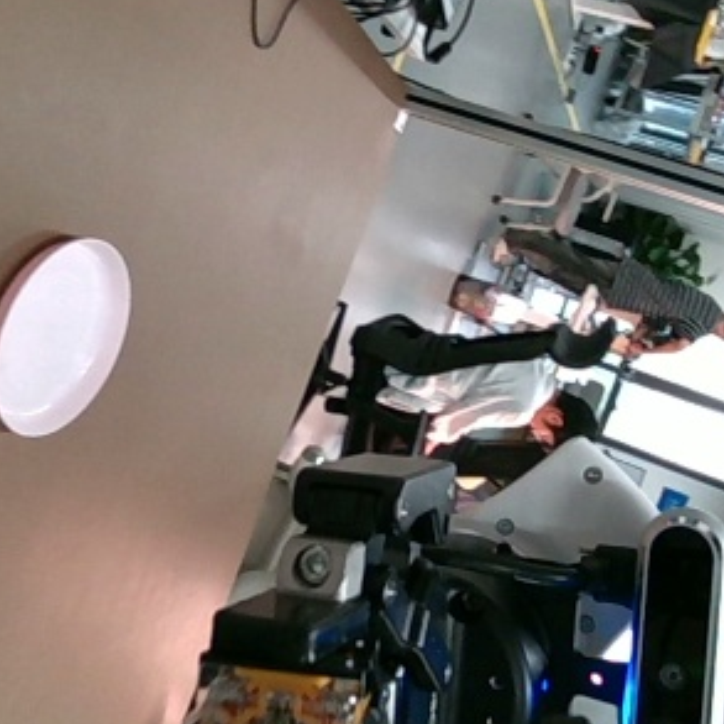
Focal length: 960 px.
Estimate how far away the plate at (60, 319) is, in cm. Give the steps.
Actual size ≈ 18.6 cm
Opposite edges: (22, 435), (88, 238)
Size in pixels = √((88 − 22)² + (435 − 238)²) = 208 px
Distance = focal length × actual size ÷ size in pixels = 960 × 18.6 ÷ 208 = 85.8 cm
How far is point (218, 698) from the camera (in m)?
0.18
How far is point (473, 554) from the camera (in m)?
0.31
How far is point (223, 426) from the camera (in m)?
1.31
